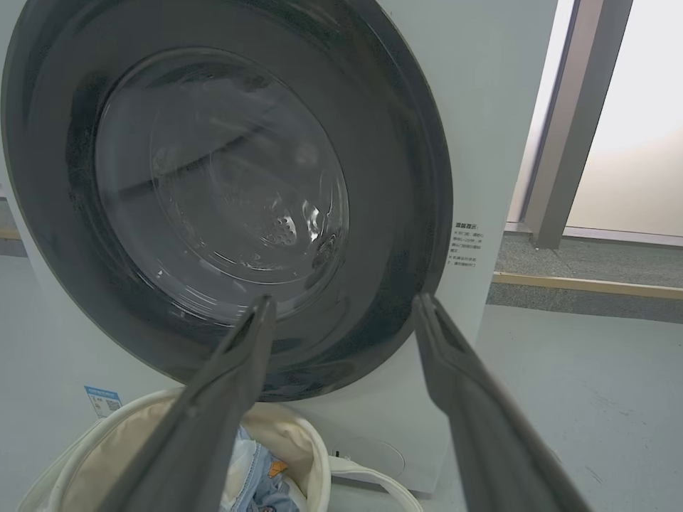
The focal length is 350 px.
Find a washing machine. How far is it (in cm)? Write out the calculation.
Pixel: (262, 146)
Edges: (1, 135), (497, 248)
Size in pixels = sqrt((497 - 1)^2 + (248 - 135)^2) = 509 px
Real size ≈ 55.0 cm
Depth = focal length * real size / size in pixels = 350 * 55.0 / 509 = 37.8 cm
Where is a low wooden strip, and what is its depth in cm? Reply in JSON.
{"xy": [603, 286], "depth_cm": 106.3}
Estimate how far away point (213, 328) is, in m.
0.45
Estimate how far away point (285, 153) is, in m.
0.39
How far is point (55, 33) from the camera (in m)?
0.32
